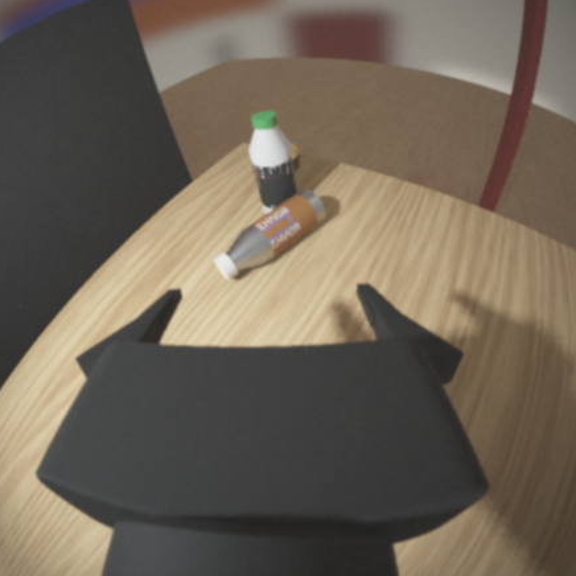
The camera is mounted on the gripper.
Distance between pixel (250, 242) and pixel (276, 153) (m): 0.11 metres
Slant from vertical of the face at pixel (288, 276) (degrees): 90 deg
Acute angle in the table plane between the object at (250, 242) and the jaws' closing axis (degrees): 39 deg
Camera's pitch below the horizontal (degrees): 55 deg
